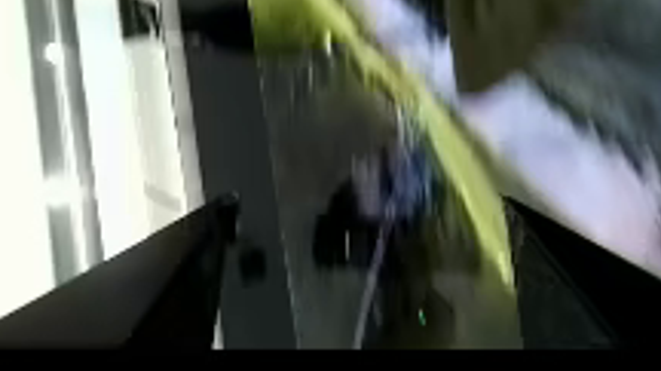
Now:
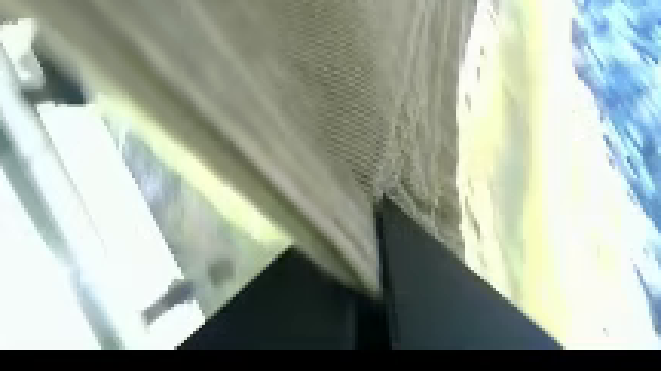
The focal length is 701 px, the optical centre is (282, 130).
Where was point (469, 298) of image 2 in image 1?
on the gripper
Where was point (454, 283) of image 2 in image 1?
on the gripper
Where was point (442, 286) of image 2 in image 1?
on the gripper
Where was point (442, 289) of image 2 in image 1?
on the gripper
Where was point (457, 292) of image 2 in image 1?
on the gripper
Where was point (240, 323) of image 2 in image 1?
on the gripper
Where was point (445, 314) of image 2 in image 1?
on the gripper
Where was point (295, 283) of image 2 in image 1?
on the gripper
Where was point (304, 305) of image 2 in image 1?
on the gripper
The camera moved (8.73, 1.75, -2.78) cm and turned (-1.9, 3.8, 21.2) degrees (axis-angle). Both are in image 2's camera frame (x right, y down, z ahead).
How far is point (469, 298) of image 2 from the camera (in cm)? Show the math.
Same point in image 1: it moves with the camera, so can't triangulate
Estimated depth ≈ 11.2 cm
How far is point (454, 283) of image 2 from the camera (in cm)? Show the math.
Same point in image 1: it moves with the camera, so can't triangulate
Estimated depth ≈ 11.8 cm
